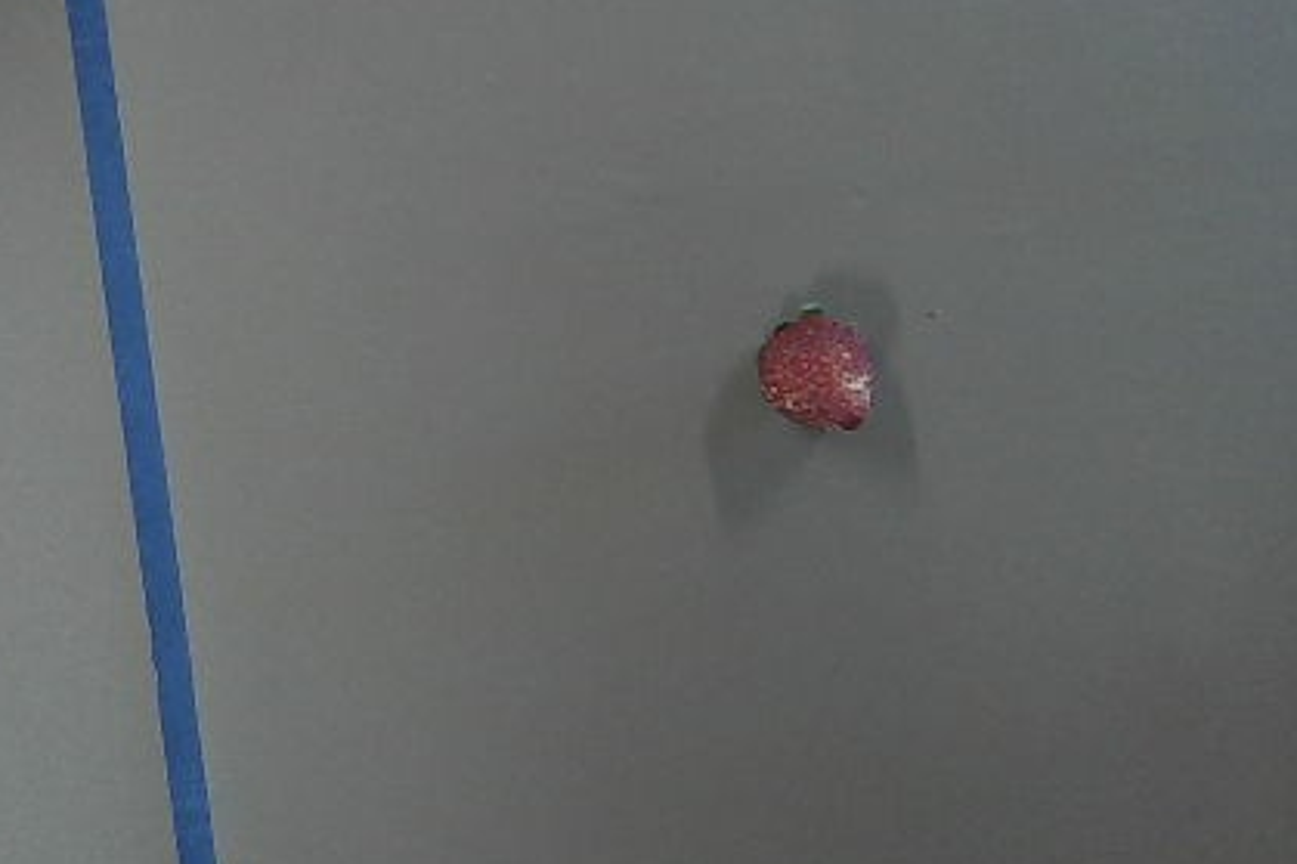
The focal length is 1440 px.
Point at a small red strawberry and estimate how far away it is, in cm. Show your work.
Pixel: (815, 366)
Edge pixels: (815, 308), (815, 428)
Span in pixels = 428 - 308 = 120 px
True span ≈ 3.3 cm
Distance from the camera = focal length × true span / span in pixels = 1440 × 3.3 / 120 = 39.6 cm
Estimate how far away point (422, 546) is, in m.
0.395
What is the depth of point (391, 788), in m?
0.396
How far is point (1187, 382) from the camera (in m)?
0.419
